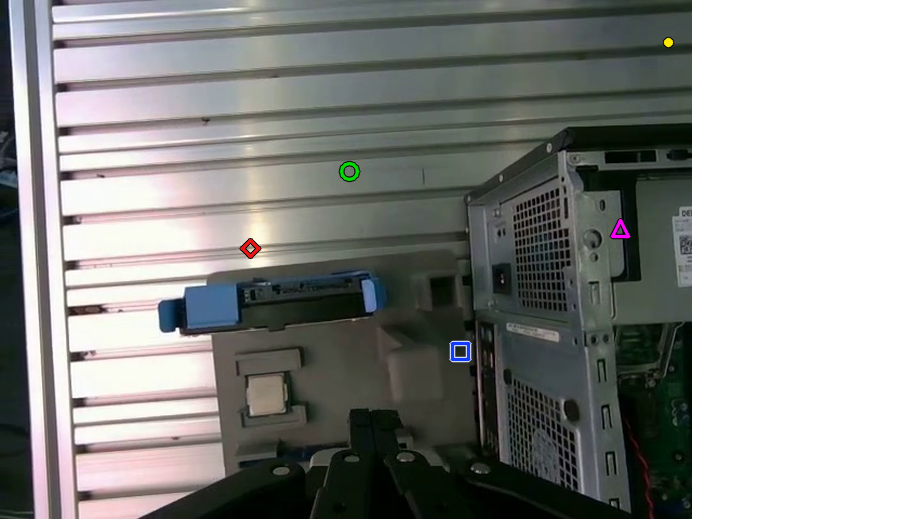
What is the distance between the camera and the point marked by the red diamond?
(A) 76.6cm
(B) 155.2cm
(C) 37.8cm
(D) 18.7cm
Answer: (C)
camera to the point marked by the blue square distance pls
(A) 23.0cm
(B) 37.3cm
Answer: (B)
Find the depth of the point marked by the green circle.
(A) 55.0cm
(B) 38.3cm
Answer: (B)
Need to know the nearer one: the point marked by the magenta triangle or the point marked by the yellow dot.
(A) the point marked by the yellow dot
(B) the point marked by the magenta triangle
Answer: (B)
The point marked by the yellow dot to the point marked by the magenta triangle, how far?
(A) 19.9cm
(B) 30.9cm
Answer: (B)
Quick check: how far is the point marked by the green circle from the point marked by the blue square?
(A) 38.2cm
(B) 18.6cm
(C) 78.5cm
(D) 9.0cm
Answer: (B)
